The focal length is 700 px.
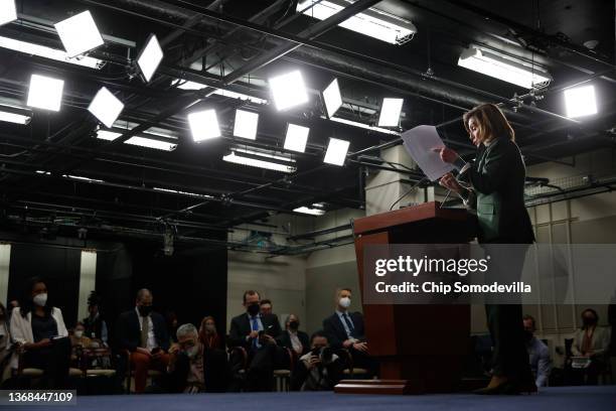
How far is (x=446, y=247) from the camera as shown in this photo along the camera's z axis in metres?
2.33

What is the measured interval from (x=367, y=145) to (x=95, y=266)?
7304mm

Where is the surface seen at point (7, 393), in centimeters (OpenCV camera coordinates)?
(-105, 66, 243)

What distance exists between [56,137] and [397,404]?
27.0 feet

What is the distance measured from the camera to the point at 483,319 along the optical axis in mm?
10977

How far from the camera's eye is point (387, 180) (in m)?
9.87

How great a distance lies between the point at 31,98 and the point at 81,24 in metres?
1.33

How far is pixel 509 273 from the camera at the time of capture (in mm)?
2174

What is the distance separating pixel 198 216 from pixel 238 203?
4.87 ft

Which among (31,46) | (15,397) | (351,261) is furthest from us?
(351,261)

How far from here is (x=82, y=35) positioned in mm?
5355

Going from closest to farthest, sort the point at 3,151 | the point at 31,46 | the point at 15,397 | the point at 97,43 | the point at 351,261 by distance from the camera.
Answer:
the point at 15,397 < the point at 97,43 < the point at 31,46 < the point at 3,151 < the point at 351,261

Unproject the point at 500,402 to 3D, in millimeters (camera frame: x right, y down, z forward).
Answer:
(497, 507, 1795)

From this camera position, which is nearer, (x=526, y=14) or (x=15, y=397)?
(x=15, y=397)

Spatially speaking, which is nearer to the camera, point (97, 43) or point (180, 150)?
point (97, 43)

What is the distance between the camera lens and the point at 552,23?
6.74m

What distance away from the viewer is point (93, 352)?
748 centimetres

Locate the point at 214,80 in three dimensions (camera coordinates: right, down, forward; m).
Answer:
(-0.90, -1.21, 6.75)

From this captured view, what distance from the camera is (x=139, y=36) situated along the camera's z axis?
6.73 meters

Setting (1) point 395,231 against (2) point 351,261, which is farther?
(2) point 351,261

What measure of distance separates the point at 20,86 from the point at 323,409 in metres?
6.44

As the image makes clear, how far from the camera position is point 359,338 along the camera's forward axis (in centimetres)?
661

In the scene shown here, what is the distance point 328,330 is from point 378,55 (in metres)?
2.87
